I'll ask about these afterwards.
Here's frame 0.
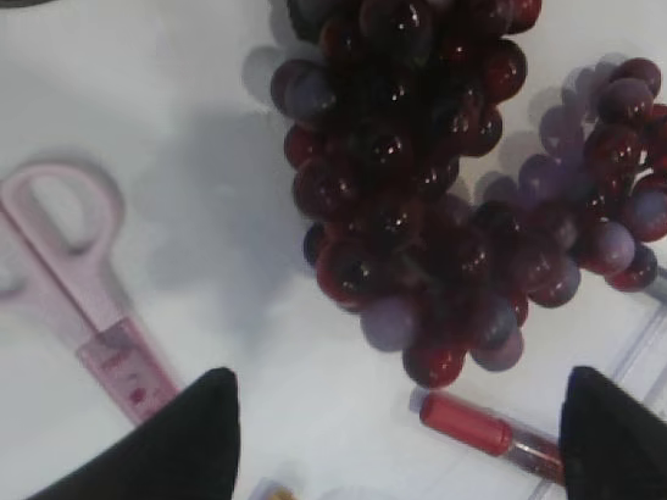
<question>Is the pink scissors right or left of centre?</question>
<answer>left</answer>
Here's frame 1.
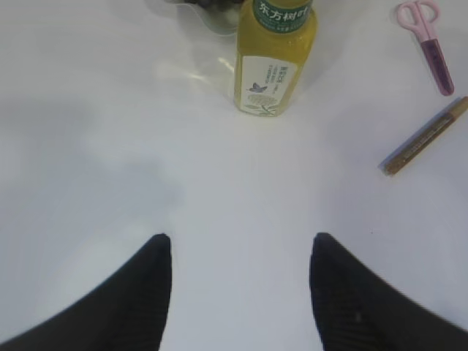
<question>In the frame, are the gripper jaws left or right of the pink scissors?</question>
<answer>left</answer>
